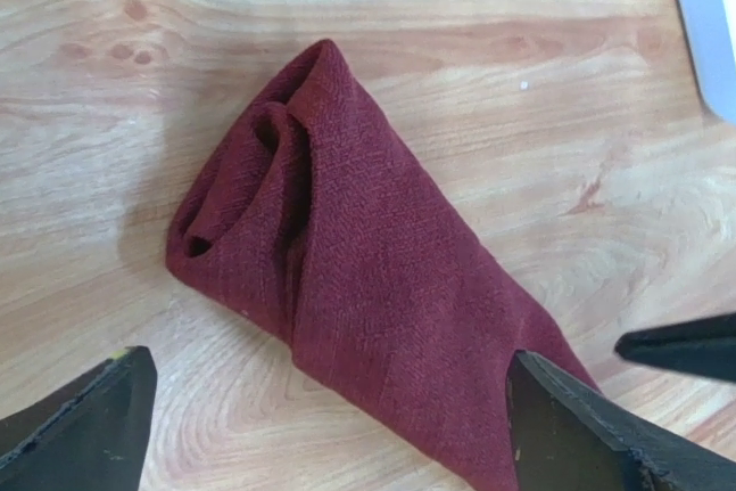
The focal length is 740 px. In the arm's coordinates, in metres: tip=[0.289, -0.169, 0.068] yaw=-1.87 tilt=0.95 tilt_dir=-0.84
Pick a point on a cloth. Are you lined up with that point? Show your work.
Cloth: at (320, 238)
Spot straight below the gripper: (194, 326)
Offset right in the picture ≈ 0.025 m
Offset up in the picture ≈ 0.024 m
Picture right, in the arm's axes = (cos(yaw), sin(yaw)) = (cos(-1.87), sin(-1.87)) = (-0.295, -0.956)
Picture up, in the arm's axes = (-sin(yaw), cos(yaw)) = (0.956, -0.295)
Move = offset right × picture right + offset up × picture up = 0.025 × (-0.295, -0.956) + 0.024 × (0.956, -0.295) = (0.016, -0.031) m
Goal = tip + move = (0.289, -0.169) + (0.016, -0.031) = (0.305, -0.200) m
Length of the move = √(0.016² + (-0.031)²) = 0.035 m
Lined up (within 0.02 m)? 0.035 ≥ 0.02, so no
